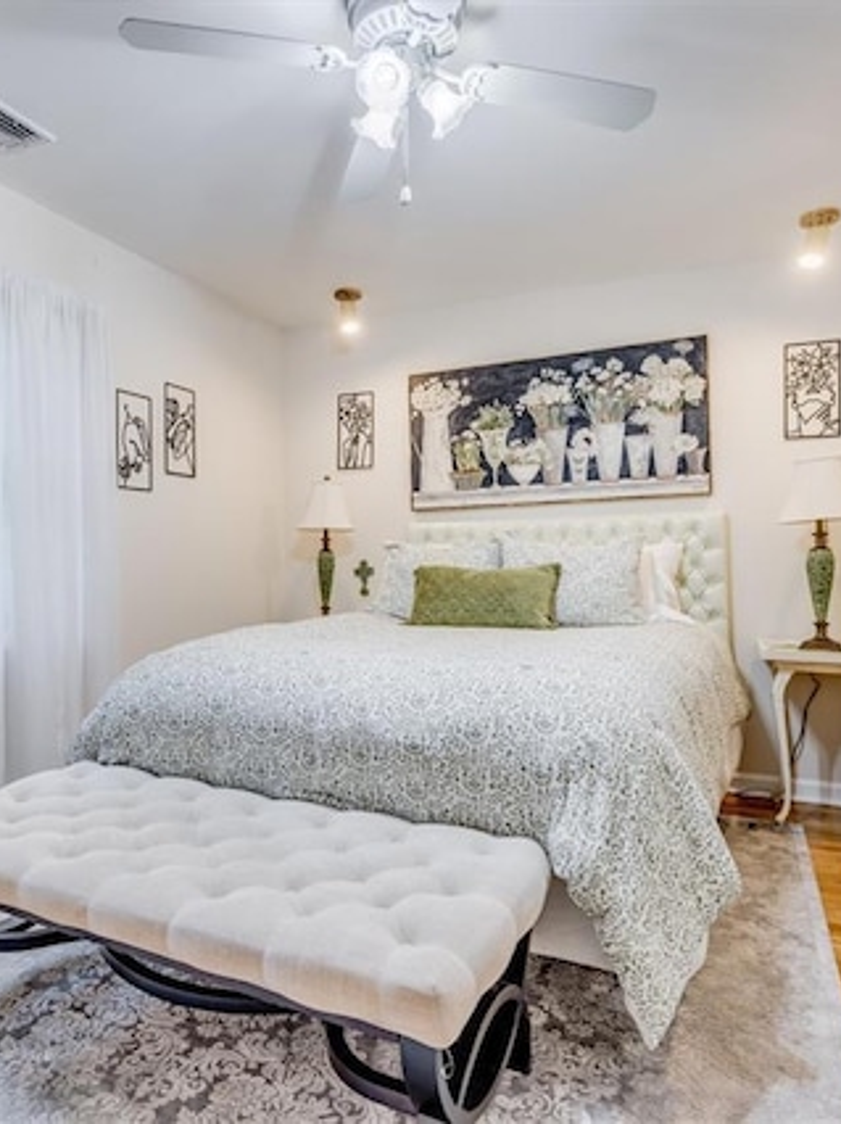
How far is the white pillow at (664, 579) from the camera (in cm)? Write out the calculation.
Opposite edges: (666, 538), (673, 621)
True span: about 37.0 cm
Apparent span = sqrt((673 - 666)^2 + (621 - 538)^2) = 83 px
Focal length: about 740 px
Distance from the camera = focal length * true span / apparent span = 740 * 37.0 / 83 = 329.9 cm
